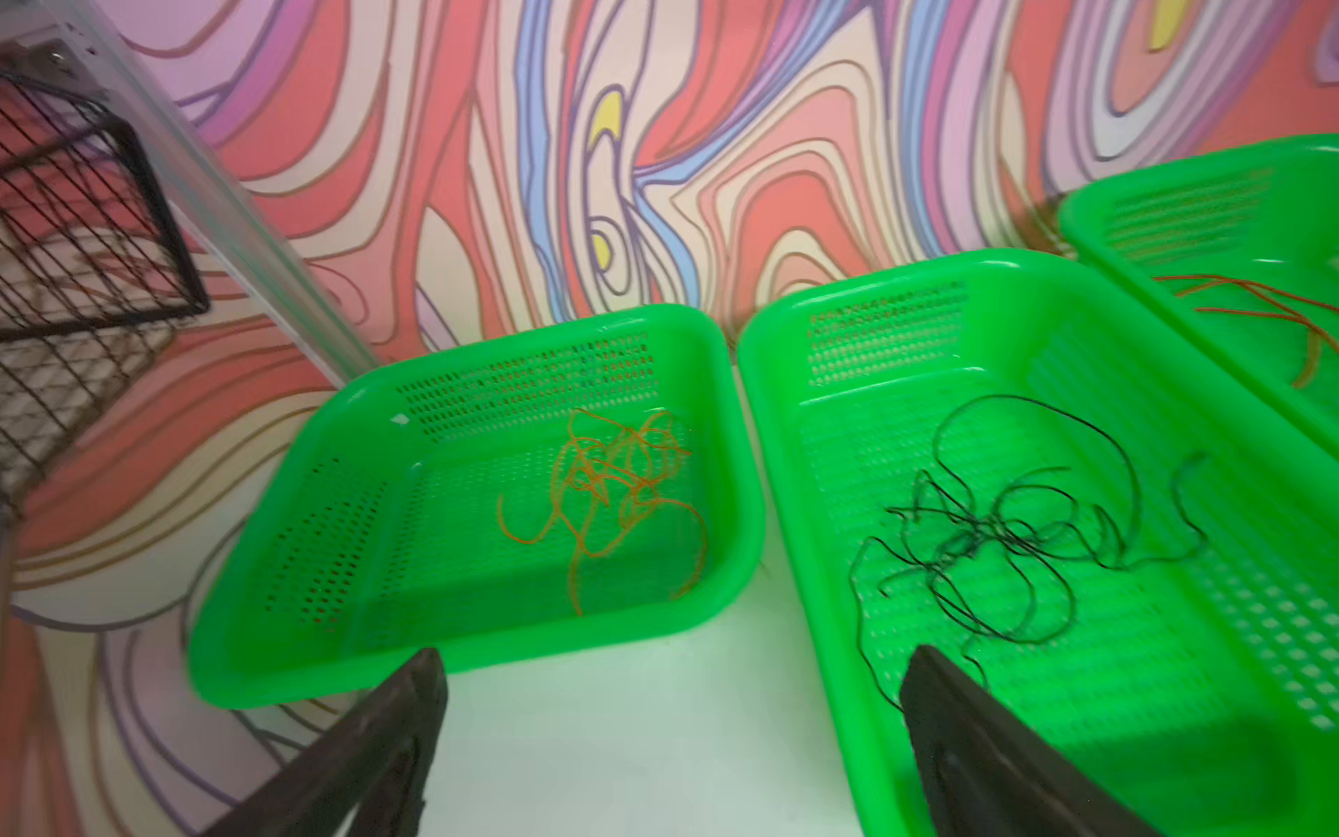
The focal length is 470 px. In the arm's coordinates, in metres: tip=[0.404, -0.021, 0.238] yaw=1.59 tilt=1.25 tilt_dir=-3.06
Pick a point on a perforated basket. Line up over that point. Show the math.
Perforated basket: pixel (374, 565)
Spot straight below the gripper: (741, 821)
Error right in the picture ≈ -0.302 m
Error up in the picture ≈ 0.171 m
Picture right, in the arm's axes = (cos(yaw), sin(yaw)) = (cos(1.59), sin(1.59)) = (-0.019, 1.000)
Picture up, in the arm's axes = (-sin(yaw), cos(yaw)) = (-1.000, -0.019)
Move = error right × picture right + error up × picture up = -0.302 × (-0.019, 1.000) + 0.171 × (-1.000, -0.019) = (-0.165, -0.305) m
New position = tip + move = (0.404, -0.021) + (-0.165, -0.305) = (0.239, -0.326) m
Length of the move = √((-0.165)² + (-0.305)²) = 0.347 m
Lined up before the move (within 0.02 m)? 0.347 ≥ 0.02, so no
